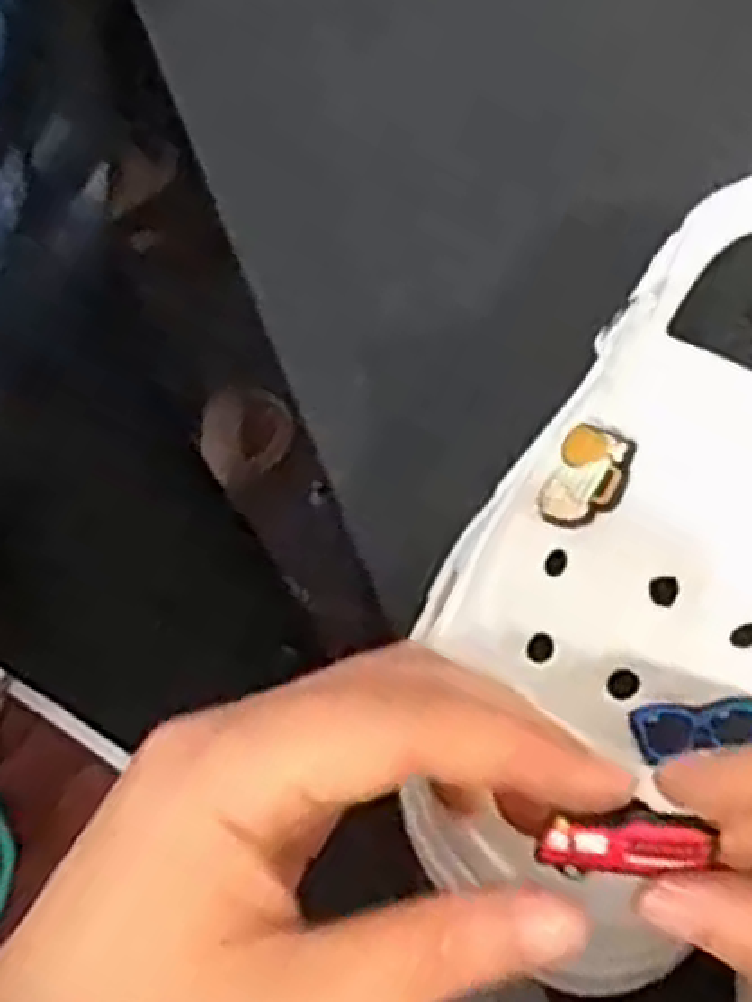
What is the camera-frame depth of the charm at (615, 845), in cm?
23.2
